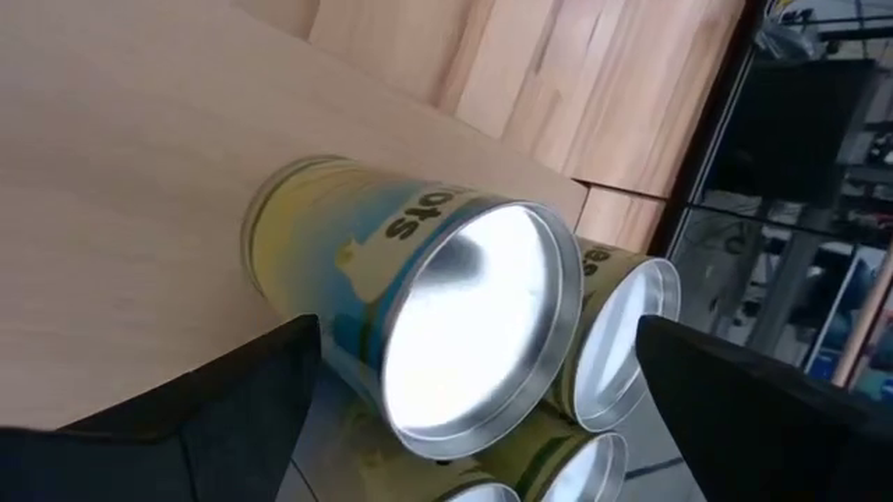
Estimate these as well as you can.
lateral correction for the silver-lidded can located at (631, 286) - right
